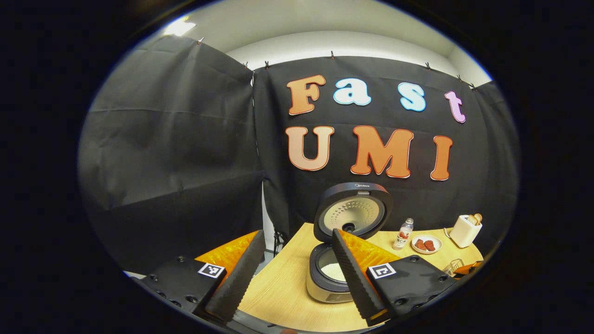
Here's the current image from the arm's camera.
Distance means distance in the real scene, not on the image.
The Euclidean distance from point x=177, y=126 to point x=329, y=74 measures 0.881 metres.
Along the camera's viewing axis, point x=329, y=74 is 0.721 metres out.
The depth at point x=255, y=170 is 0.976 metres.
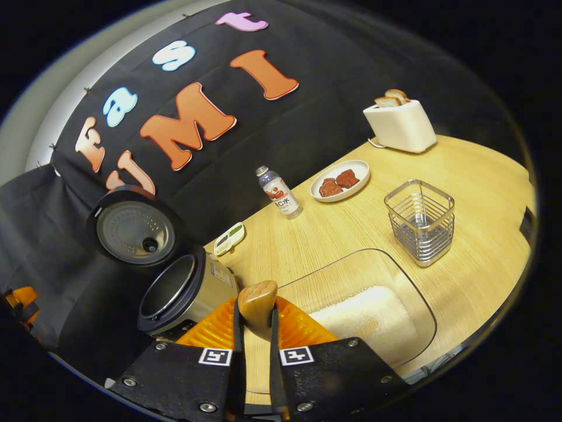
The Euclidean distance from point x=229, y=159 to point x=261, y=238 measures 0.400 metres.
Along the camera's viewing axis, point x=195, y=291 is 0.246 metres out.
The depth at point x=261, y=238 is 0.597 metres.
